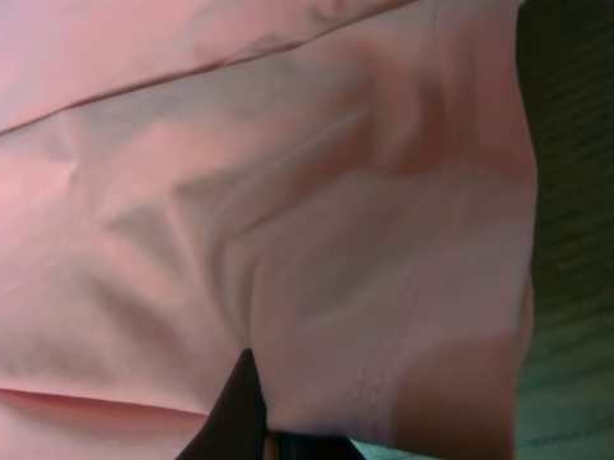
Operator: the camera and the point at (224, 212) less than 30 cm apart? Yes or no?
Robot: Yes
